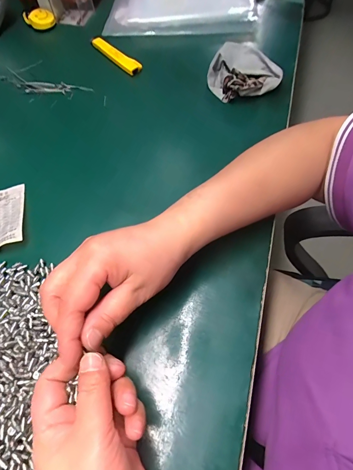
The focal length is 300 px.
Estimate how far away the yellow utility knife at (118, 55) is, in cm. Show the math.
Edges: (93, 38), (138, 72)
Actual size across the view ≈ 9.3 cm
Apparent size = sqrt((138 - 93)^2 + (72 - 38)^2) = 56 px
Distance from the camera = focal length * actual size / apparent size = 300 * 9.3 / 56 = 49.8 cm
